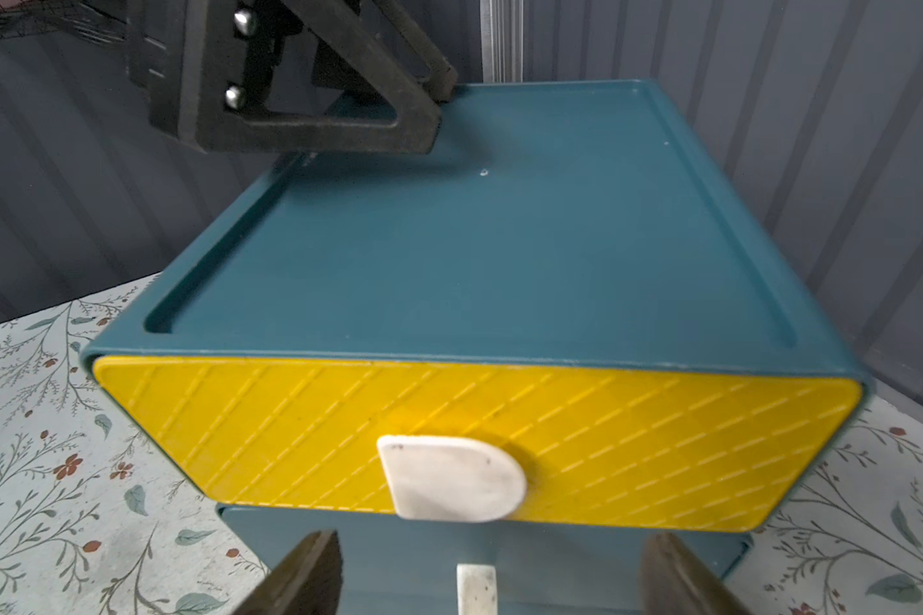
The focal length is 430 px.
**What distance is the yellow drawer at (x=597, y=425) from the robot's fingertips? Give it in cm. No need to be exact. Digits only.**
4

